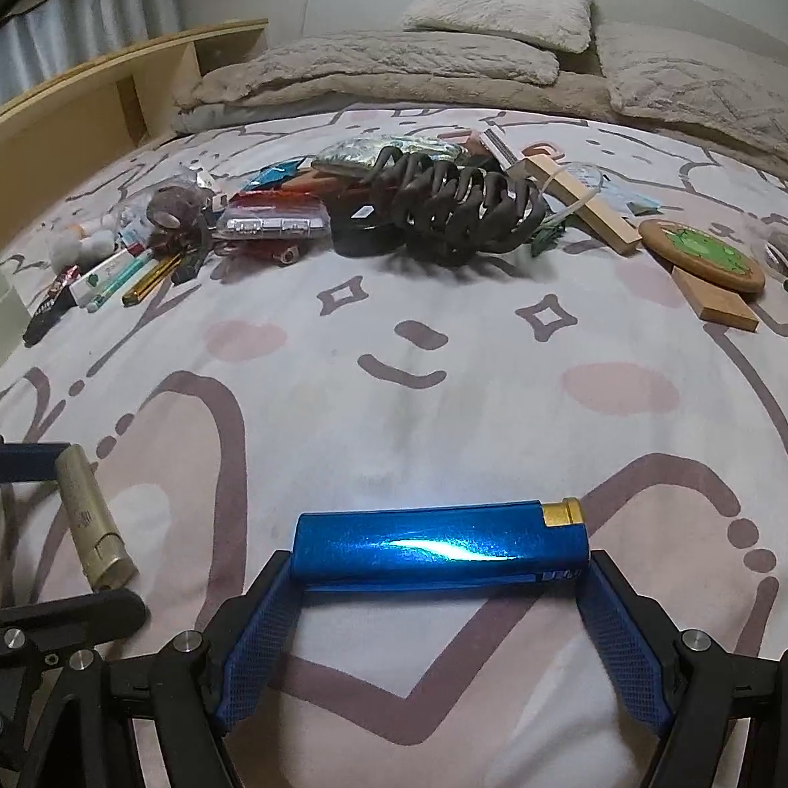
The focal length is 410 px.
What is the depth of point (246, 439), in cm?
13.8
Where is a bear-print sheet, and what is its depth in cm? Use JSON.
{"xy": [776, 482], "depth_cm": 11.7}
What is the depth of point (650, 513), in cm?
11.5
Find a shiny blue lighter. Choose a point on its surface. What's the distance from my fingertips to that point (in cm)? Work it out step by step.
Where the fingertips would meet: pixel (444, 562), depth ≈ 12.9 cm
Shiny blue lighter: pixel (524, 542), depth ≈ 10.4 cm
Ahead = object depth − fingertip depth = 10.4 − 12.9 = -2.5 cm
Right of the fingertips ≈ 2.1 cm
Down from the fingertips ≈ -1.2 cm
Straight-line distance = √(ahead² + right² + down²) = √((-2.5)² + 2.1² + (-1.2)²) = 3.5 cm
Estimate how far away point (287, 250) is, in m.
0.212
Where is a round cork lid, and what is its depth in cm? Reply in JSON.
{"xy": [687, 247], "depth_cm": 20.7}
